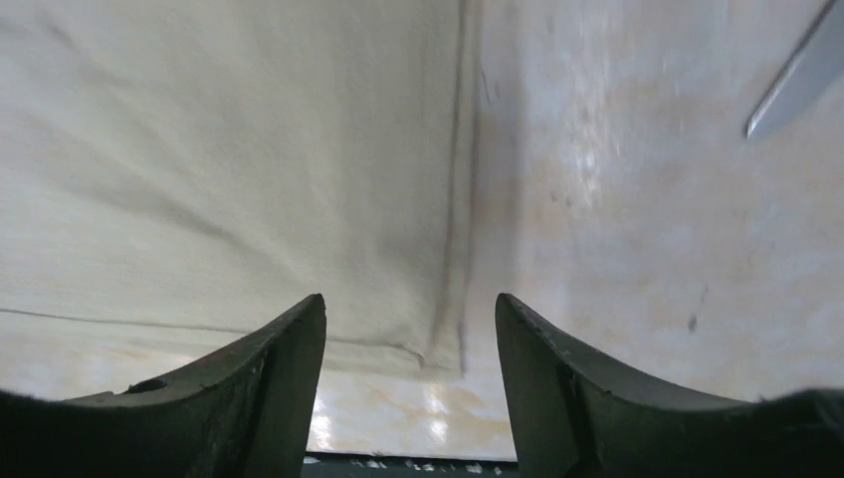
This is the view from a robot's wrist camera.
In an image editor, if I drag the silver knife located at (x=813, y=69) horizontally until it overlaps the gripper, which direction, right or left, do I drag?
Left.

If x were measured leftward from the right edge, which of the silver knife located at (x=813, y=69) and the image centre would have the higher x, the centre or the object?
The centre.

